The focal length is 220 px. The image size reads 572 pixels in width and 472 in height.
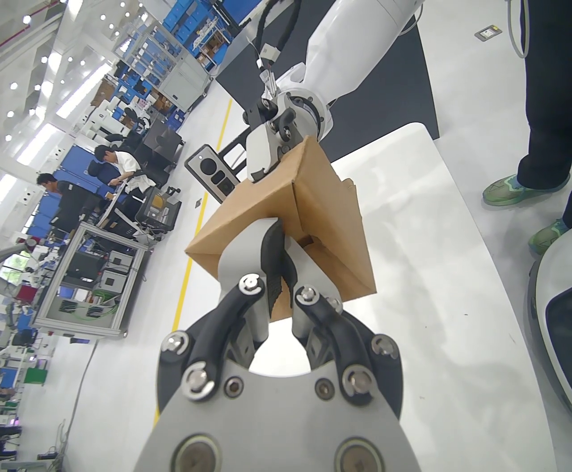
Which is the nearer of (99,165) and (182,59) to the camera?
(99,165)

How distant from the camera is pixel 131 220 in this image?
2.861m

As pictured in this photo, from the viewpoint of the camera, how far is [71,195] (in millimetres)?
2389

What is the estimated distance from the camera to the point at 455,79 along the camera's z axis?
3.876 ft

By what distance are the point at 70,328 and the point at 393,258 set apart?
10.374ft

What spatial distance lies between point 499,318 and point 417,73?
1023mm

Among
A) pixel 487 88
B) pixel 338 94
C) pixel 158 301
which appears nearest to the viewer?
pixel 338 94

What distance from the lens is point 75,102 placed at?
5.047 meters

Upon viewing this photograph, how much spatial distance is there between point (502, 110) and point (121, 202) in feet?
12.177

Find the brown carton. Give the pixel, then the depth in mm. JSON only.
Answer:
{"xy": [326, 209], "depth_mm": 118}

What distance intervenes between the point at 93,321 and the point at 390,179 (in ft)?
10.575

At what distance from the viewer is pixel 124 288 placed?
8.713ft

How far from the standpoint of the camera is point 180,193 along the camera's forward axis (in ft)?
10.695

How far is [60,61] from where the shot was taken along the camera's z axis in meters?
4.377

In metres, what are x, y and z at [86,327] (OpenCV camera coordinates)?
(-2.141, 1.000, 2.252)

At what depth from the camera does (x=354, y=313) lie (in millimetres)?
382

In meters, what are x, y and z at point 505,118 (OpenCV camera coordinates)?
(1.100, -0.579, 0.924)

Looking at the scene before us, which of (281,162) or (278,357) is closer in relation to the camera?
(281,162)
